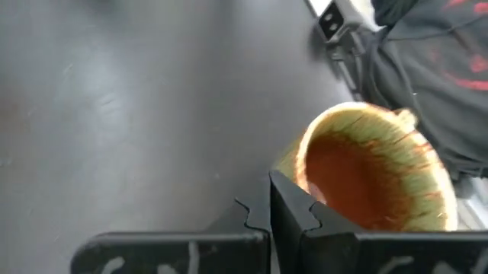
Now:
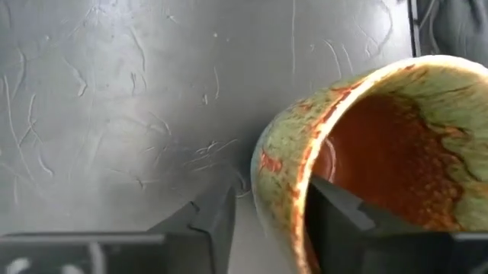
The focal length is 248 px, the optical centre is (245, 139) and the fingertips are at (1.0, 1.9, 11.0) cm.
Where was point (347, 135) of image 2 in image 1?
[322, 172]
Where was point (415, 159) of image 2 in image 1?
[366, 169]
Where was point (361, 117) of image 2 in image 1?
[323, 157]
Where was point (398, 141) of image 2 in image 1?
[351, 162]
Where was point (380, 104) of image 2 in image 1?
[327, 143]
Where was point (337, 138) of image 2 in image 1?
[316, 176]
